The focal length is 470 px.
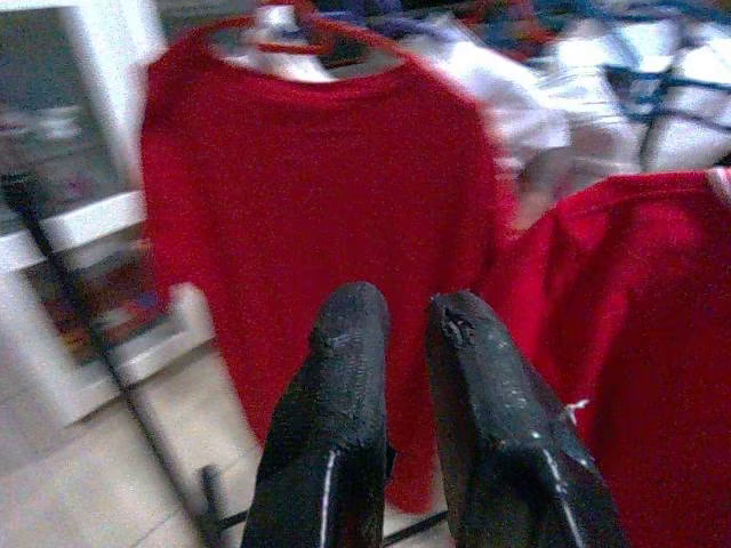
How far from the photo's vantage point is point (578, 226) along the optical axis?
327mm

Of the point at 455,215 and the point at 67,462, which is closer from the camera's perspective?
the point at 455,215

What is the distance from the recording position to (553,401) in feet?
0.210

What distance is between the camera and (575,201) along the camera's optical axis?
324 mm

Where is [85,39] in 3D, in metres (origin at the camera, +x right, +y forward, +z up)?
(-0.439, 0.718, 0.366)

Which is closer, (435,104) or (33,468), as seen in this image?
(435,104)

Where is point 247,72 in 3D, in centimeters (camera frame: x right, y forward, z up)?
(-10.9, 42.0, 18.3)

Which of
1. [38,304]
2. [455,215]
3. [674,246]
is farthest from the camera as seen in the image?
[38,304]

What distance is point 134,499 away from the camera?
2.864ft

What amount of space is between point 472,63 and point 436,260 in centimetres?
16.5

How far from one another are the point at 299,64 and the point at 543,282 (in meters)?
0.276

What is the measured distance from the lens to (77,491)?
34.84 inches

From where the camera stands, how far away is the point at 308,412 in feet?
0.207

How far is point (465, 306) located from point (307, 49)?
14.10 inches

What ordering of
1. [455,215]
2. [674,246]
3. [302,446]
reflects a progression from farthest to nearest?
[455,215] > [674,246] > [302,446]

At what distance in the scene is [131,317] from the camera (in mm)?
1045

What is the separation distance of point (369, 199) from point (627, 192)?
20.6 centimetres

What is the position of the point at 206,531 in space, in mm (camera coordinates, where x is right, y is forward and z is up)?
(-285, 816, -451)

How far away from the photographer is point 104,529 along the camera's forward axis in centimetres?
83.7

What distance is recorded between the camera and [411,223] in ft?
1.354

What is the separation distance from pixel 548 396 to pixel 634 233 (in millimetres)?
293

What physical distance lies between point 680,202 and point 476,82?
0.174m
